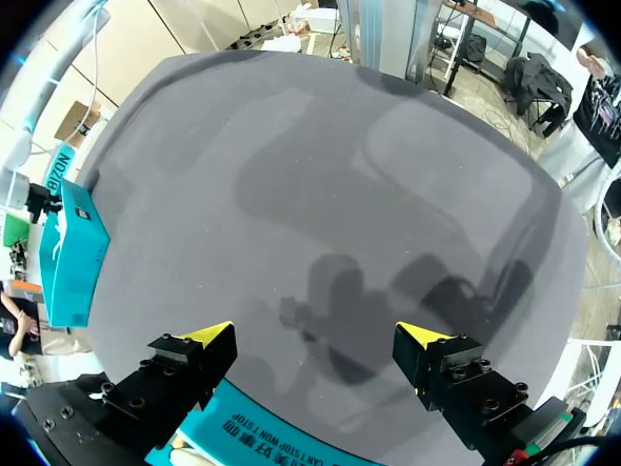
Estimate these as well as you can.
The picture puts point (x=457, y=149) at a depth of 30.0 centimeters.
The picture puts point (x=394, y=229) at a depth of 28.7 centimeters.
The picture puts point (x=314, y=310) at a depth of 27.7 centimeters.
The picture puts point (x=252, y=338) at a depth of 28.0 centimeters.
The picture puts point (x=424, y=391) at a depth of 6.4 centimeters.
